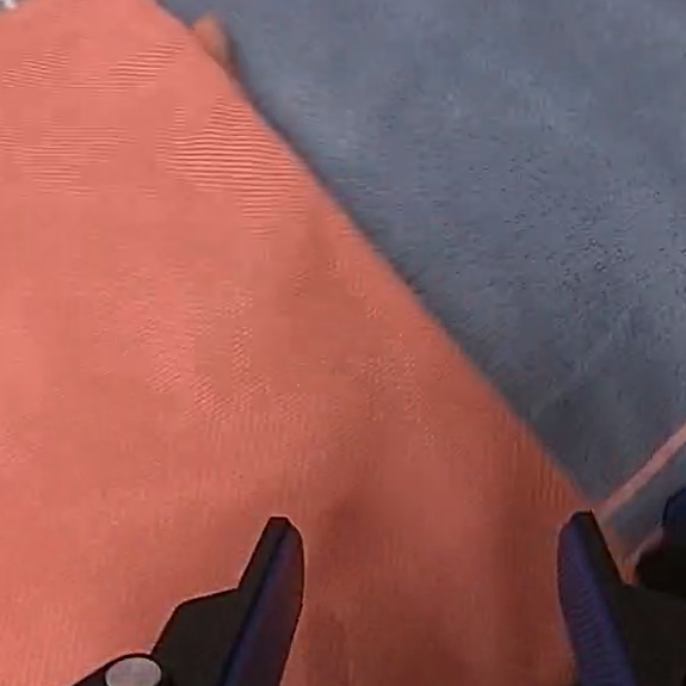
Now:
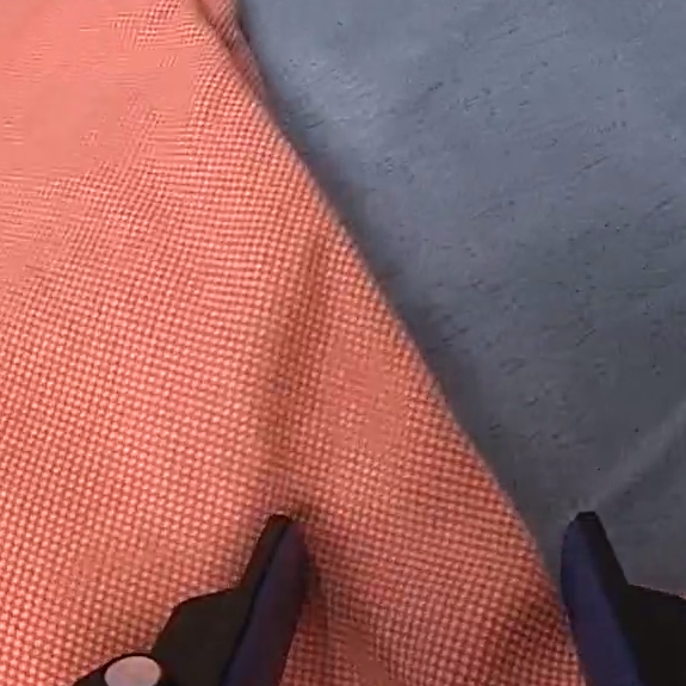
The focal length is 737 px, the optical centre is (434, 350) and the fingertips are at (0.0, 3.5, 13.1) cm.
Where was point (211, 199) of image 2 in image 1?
[222, 202]
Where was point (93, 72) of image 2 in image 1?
[112, 99]
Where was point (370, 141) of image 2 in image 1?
[351, 151]
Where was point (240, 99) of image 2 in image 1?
[242, 122]
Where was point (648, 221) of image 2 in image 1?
[572, 202]
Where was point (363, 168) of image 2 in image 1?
[347, 174]
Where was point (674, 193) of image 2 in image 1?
[592, 181]
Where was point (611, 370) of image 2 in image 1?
[541, 314]
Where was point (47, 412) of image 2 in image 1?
[76, 393]
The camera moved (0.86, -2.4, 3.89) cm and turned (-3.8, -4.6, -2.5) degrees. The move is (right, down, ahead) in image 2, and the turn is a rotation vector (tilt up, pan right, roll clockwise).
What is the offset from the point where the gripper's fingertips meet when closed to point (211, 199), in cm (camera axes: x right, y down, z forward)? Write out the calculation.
Match in image 1: (222, 202)
Lens distortion: small
Corrected for the turn = (222, 202) rotated by (3.8, 4.6, 2.5) degrees = (290, 146)
Shift in x = 290 - 211 = 79 px
Pixels from centre = 290 - 434 = -144 px
Depth = (focal length * move right - pixels from centre * move ahead) / shift = (737 * 0.86 - (-144) * 3.89) / 79 = (633.82 - (-560.16)) / 79 = 1193.98 / 79 = 15.1 cm
Right of the camera ~ -4.8 cm
Down from the camera ~ -3.2 cm
From the fingertips = (right, down, depth) - fingertips = (-4.8, -3.2, 15.1) - (0.0, 3.5, 13.1) = (-4.8, -6.7, 2.0) cm
Between the fingers? no
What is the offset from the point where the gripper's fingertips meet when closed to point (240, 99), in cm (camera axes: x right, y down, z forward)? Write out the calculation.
Match in image 1: (242, 122)
Lens distortion: significant, but it mostly cancels in the depth
Corrected for the turn = (242, 122) rotated by (3.8, 4.6, 2.5) degrees = (312, 65)
Shift in x = 312 - 240 = 72 px
Pixels from centre = 312 - 434 = -122 px
Depth = (focal length * move right - pixels from centre * move ahead) / shift = (737 * 0.86 - (-122) * 3.89) / 72 = (633.82 - (-474.58)) / 72 = 1108.4 / 72 = 15.4 cm
Right of the camera ~ -4.3 cm
Down from the camera ~ -5.6 cm
From the fingertips = (right, down, depth) - fingertips = (-4.3, -5.6, 15.4) - (0.0, 3.5, 13.1) = (-4.3, -9.1, 2.3) cm
Between the fingers? no
